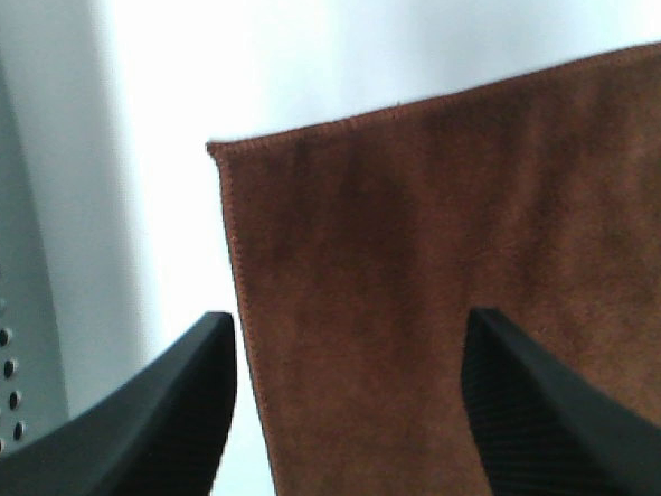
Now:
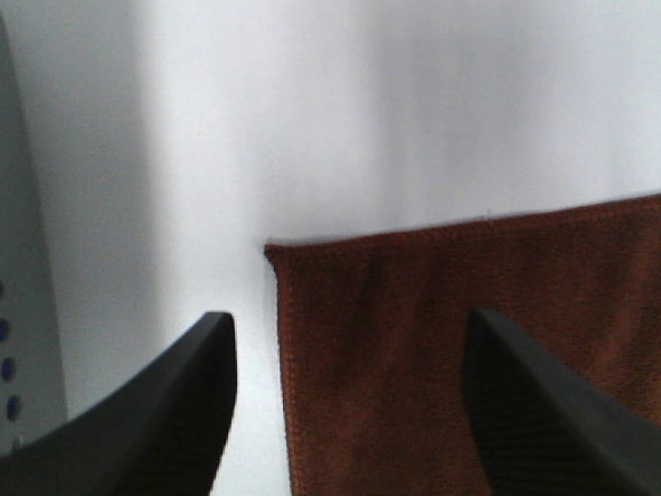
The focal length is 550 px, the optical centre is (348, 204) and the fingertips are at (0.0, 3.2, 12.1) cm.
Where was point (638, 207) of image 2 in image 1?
[528, 81]
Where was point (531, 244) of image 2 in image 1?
[437, 122]
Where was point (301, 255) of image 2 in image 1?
[237, 149]
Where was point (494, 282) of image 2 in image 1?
[407, 160]
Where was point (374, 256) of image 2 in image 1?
[300, 145]
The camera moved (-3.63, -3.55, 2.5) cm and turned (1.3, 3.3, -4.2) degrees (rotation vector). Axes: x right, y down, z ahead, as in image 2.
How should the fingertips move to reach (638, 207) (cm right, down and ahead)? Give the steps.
Match in image 1: (528, 81)
Lens distortion: small
With the camera's turn undone = (528, 81) rotated by (-1.3, -3.3, 4.2) degrees = (501, 108)
Disparity in x = 501 - 638 = -137 px
Pixels from centre = 501 - 348 = 153 px
Depth = (focal length · move right - pixels from centre · move ahead) / disparity = (550 · (-3.63) - 153 · 2.5) / (-137) = (-1996.5 - 382.5) / (-137) = -2379 / (-137) = 17.4 cm
Right of the camera = (x - centre x) · depth / focal length = (638 - 348) · 17.4 / 550 = 9.2 cm
Down from the camera = (y - centre y) · depth / focal length = (207 - 204) · 17.4 / 550 = 0.1 cm
From the fingertips = (right, down, depth) - fingertips = (9.2, 0.1, 17.4) - (0.0, 3.2, 12.1) = (9.2, -3.1, 5.3) cm
Between the fingers? no
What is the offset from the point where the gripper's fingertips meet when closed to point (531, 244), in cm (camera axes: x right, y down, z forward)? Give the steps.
Match in image 1: (437, 122)
Lens distortion: small
With the camera's turn undone = (437, 122) rotated by (-1.3, -3.3, 4.2) degrees = (410, 141)
Disparity in x = 410 - 531 = -121 px
Pixels from centre = 410 - 348 = 62 px
Depth = (focal length · move right - pixels from centre · move ahead) / disparity = (550 · (-3.63) - 62 · 2.5) / (-121) = (-1996.5 - 155) / (-121) = -2151.5 / (-121) = 17.8 cm
Right of the camera = (x - centre x) · depth / focal length = (531 - 348) · 17.8 / 550 = 5.9 cm
Down from the camera = (y - centre y) · depth / focal length = (244 - 204) · 17.8 / 550 = 1.3 cm
From the fingertips = (right, down, depth) - fingertips = (5.9, 1.3, 17.8) - (0.0, 3.2, 12.1) = (5.9, -1.9, 5.7) cm
Between the fingers? no
